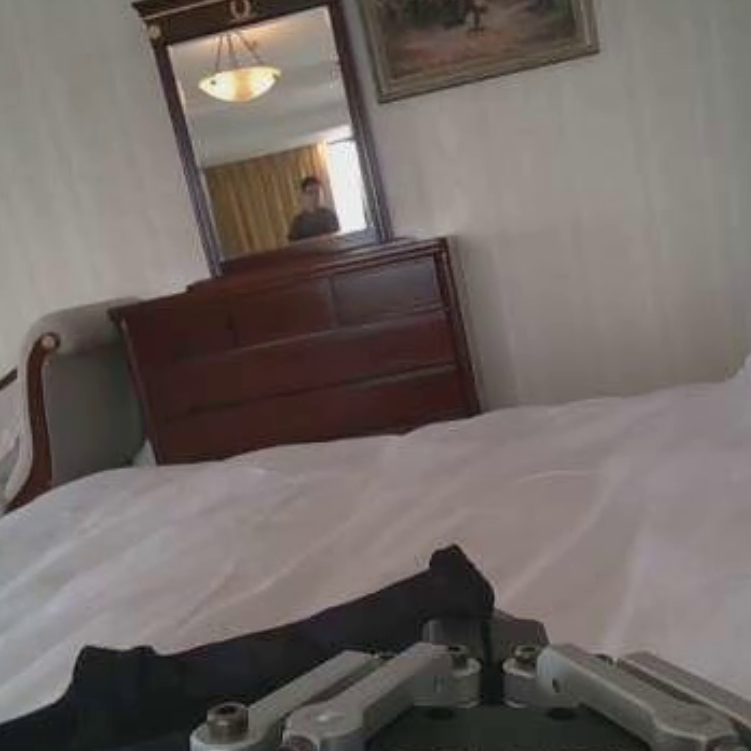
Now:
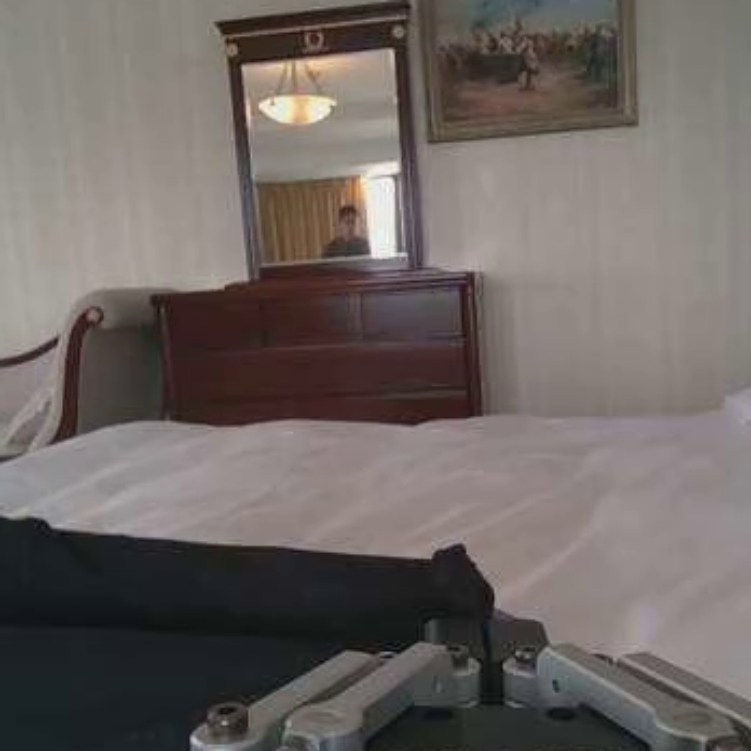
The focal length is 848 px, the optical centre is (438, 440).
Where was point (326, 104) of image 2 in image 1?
[269, 74]
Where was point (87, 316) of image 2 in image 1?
[42, 343]
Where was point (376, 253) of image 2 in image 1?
[344, 227]
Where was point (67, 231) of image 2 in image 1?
[13, 251]
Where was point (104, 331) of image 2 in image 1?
[63, 357]
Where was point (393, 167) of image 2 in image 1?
[349, 131]
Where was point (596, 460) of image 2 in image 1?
[618, 472]
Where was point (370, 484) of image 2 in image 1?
[352, 540]
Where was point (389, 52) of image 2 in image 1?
[323, 10]
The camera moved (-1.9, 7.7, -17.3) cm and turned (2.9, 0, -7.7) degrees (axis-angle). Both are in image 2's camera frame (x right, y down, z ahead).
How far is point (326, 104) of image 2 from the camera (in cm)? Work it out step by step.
Match in image 1: (269, 74)
Lens distortion: small
With the camera's turn undone = (269, 74) rotated by (-2.9, 0, 7.7) degrees = (319, 105)
Shift in x = 319 - 326 = -7 px, too small to triangulate
Depth by eye ≈ 328.7 cm
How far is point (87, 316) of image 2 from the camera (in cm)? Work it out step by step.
Match in image 1: (42, 343)
Lens distortion: small
With the camera's turn undone = (42, 343) rotated by (-2.9, 0, 7.7) degrees = (58, 334)
Shift in x = 58 - 87 = -29 px
Pixels from centre = 58 - 438 = -380 px
Depth = (focal length * move right - pixels from centre * move ahead) / shift = (848 * (-1.9) - (-380) * (-17.3)) / (-29) = (-1611.2 - 6574) / (-29) = -8185.2 / (-29) = 282.2 cm
